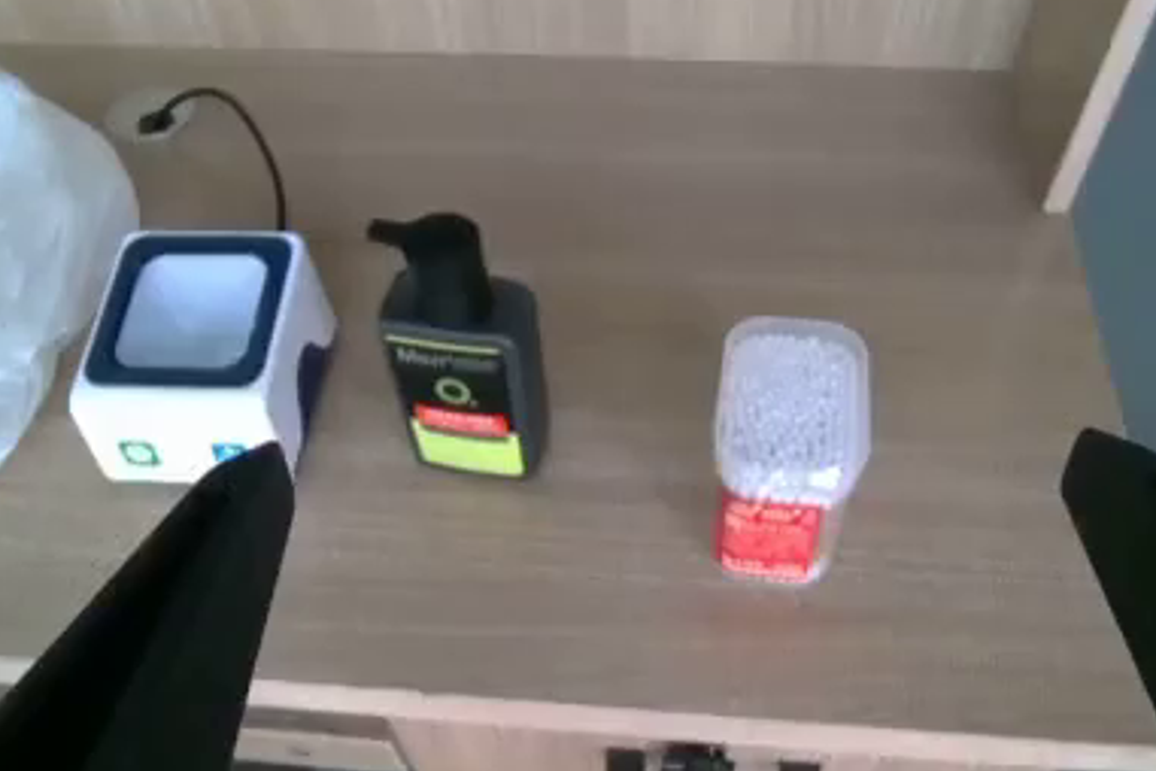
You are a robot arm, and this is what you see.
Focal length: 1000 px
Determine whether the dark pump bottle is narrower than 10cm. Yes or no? Yes.
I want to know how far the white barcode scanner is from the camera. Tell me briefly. The camera is 45cm from the white barcode scanner.
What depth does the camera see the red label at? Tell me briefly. Its depth is about 41cm.
